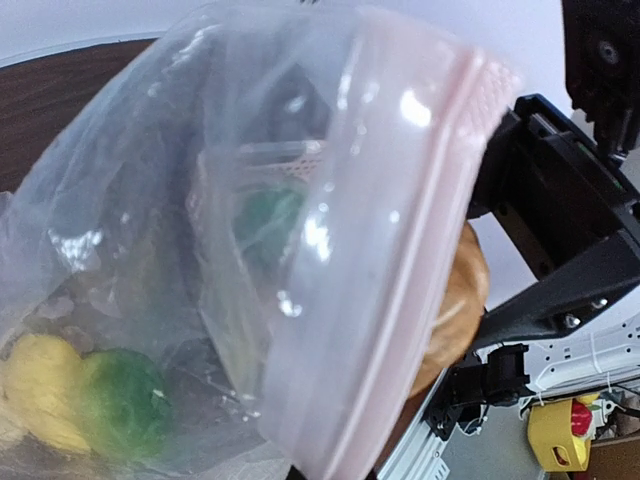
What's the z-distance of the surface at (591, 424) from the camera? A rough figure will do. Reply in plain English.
The camera is 54 cm from the surface at (591, 424).
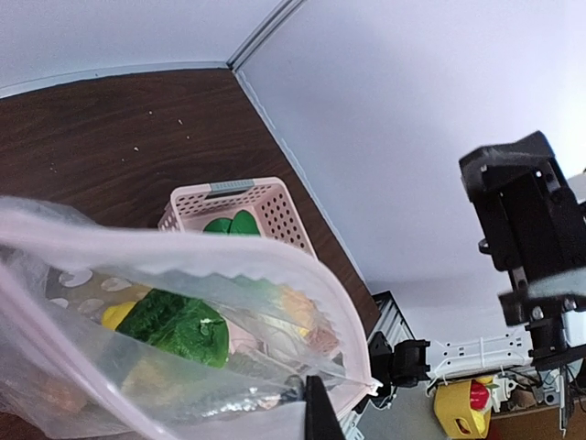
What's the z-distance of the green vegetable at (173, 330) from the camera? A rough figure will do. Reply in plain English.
The camera is 15 cm from the green vegetable at (173, 330).
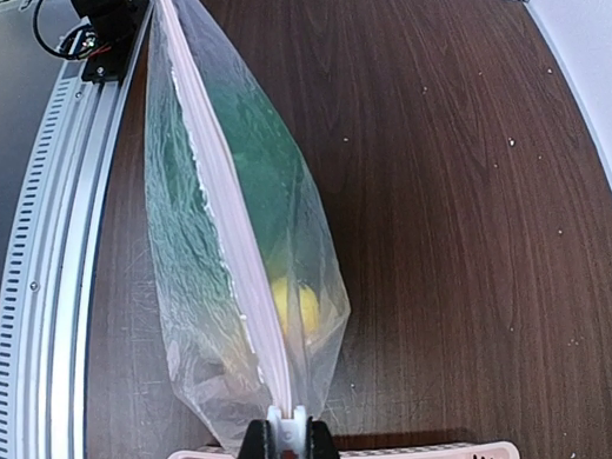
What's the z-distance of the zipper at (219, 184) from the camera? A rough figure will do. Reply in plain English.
The camera is 10 cm from the zipper at (219, 184).
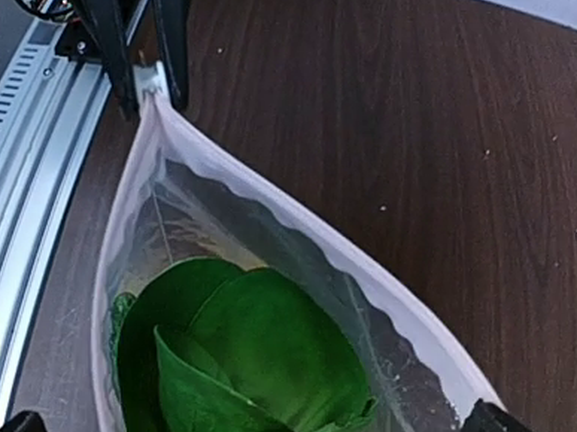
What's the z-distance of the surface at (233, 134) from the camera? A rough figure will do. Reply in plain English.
The camera is 49 cm from the surface at (233, 134).
